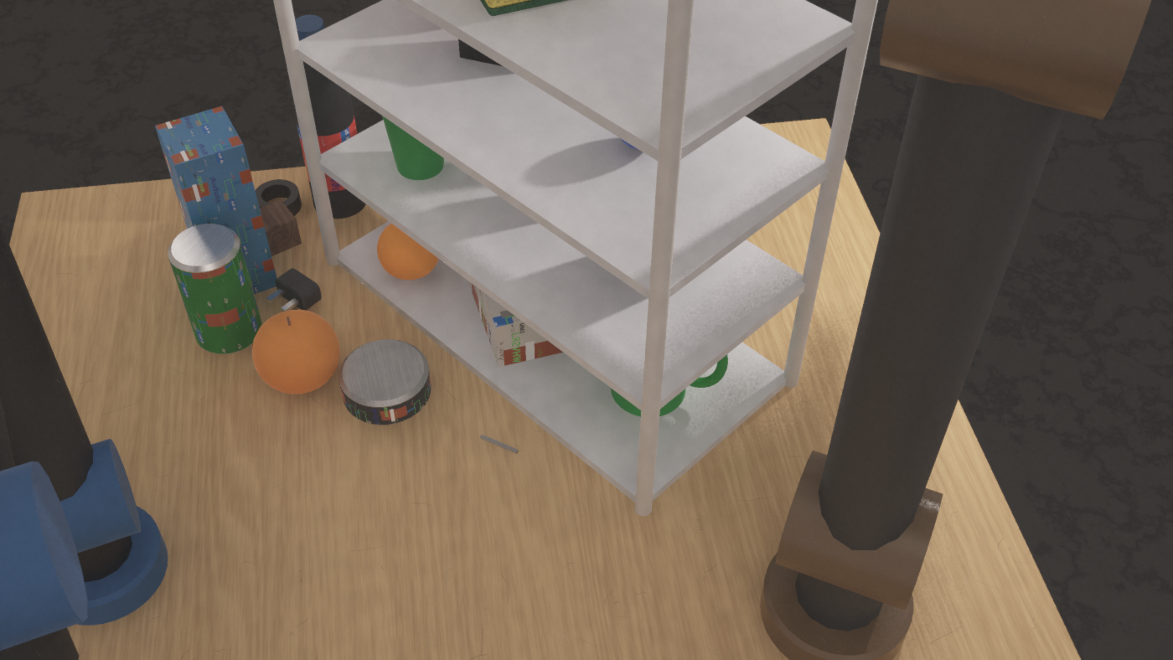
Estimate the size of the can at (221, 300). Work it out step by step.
Actual span ≈ 13.1 cm
Edge pixels: (196, 225), (238, 351)
Span in pixels = √((238 − 196)² + (351 − 225)²) = 133 px
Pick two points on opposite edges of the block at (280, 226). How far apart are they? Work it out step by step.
Actual span ≈ 5.2 cm
Edge pixels: (275, 202), (286, 249)
Span in pixels = √((286 − 275)² + (249 − 202)²) = 48 px
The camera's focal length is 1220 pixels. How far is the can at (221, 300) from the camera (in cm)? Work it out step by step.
Distance = focal length × actual span ÷ span in pixels = 1220 × 13.1 ÷ 133 = 120.2 cm
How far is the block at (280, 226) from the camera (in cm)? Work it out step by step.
Distance = focal length × actual span ÷ span in pixels = 1220 × 5.2 ÷ 48 = 132.2 cm
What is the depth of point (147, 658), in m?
0.991
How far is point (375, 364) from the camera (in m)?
1.161
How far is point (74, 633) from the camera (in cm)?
100.6
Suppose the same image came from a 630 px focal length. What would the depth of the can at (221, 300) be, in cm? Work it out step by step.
Distance = focal length × actual span ÷ span in pixels = 630 × 13.1 ÷ 133 = 62.1 cm
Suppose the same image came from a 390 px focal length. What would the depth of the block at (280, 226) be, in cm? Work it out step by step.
Distance = focal length × actual span ÷ span in pixels = 390 × 5.2 ÷ 48 = 42.2 cm
